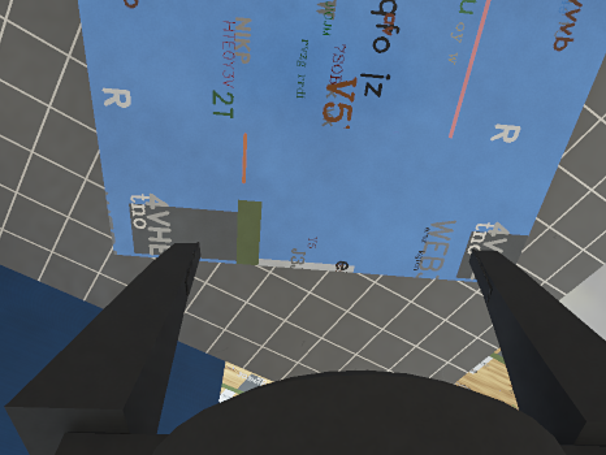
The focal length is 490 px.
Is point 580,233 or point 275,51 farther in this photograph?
point 580,233

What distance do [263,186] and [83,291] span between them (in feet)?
0.424

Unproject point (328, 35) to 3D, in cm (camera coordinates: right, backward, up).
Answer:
(0.9, -17.8, 6.9)

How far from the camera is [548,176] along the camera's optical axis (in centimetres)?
20.9

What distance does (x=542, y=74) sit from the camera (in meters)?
0.186

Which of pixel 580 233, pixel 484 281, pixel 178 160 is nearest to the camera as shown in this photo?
pixel 484 281

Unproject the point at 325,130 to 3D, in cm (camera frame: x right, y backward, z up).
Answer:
(0.9, -19.8, 3.9)

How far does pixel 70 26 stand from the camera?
19.4 centimetres

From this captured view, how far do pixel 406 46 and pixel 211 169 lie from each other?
91 millimetres

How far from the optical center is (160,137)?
0.199m

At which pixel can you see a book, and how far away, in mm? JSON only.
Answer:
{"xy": [337, 115], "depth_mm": 194}

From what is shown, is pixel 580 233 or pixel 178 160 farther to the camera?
pixel 580 233

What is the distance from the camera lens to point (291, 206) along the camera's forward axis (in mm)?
217

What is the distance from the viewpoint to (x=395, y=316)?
0.279 metres

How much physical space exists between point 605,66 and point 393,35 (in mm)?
95

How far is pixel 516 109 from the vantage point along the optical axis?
0.634 feet

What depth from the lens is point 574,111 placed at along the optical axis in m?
0.193

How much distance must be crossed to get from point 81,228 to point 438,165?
175 mm
